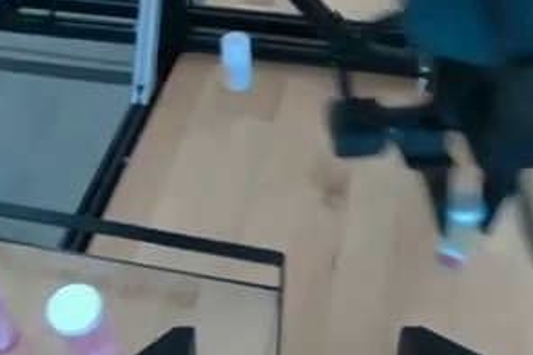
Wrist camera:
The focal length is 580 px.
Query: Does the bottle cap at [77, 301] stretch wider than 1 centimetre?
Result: yes
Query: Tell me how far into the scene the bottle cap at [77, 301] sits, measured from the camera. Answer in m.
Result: around 0.290 metres
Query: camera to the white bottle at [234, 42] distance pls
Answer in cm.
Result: around 65.5 centimetres
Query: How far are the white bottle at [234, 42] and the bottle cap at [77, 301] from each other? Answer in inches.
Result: around 18.0 inches
